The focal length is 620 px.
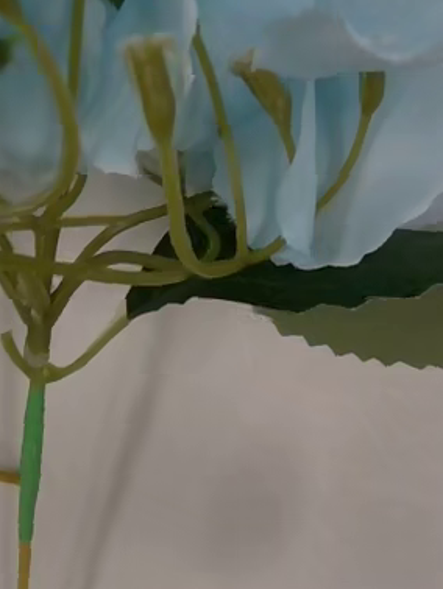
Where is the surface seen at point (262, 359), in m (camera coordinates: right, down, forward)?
(0.010, 0.016, 0.152)

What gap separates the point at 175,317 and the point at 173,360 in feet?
0.038

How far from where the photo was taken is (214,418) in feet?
0.520

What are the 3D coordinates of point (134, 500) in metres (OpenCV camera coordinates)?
(-0.025, 0.059, 0.169)

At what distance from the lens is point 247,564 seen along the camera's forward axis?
0.174 m

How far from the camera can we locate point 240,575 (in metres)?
0.175

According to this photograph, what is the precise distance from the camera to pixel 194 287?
136mm

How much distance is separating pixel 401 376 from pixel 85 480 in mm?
90

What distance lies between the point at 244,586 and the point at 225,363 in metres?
0.075

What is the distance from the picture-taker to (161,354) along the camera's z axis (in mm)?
154

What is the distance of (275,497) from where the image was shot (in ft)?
0.543

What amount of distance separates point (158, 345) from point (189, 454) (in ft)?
0.108

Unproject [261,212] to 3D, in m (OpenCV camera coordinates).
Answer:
(0.007, -0.015, 0.120)

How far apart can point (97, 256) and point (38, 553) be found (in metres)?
0.099

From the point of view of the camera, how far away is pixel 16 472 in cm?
16.8

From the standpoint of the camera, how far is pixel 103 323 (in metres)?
0.152

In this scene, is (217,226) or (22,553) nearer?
(217,226)

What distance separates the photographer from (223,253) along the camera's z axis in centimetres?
13.2

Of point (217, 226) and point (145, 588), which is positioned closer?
point (217, 226)

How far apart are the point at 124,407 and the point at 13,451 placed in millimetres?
36
